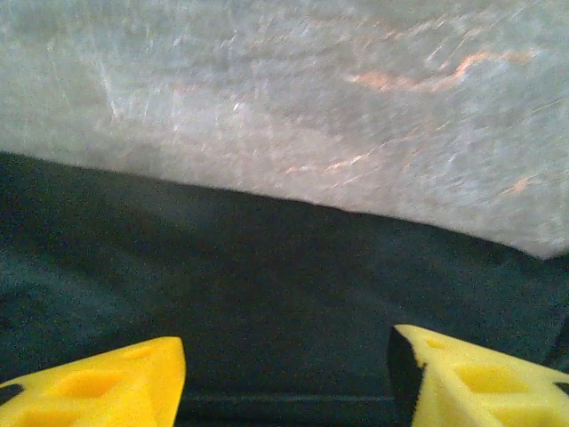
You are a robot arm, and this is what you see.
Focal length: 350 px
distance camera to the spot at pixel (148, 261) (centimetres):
17.9
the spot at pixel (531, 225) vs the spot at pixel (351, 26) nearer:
spot at pixel (351, 26)
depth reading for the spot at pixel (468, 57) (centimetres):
24.8
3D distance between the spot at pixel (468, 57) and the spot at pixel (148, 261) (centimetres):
25.4
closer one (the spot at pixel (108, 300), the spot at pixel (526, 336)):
spot at pixel (108, 300)
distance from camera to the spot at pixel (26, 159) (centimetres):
15.4
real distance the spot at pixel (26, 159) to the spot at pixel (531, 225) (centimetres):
36.3
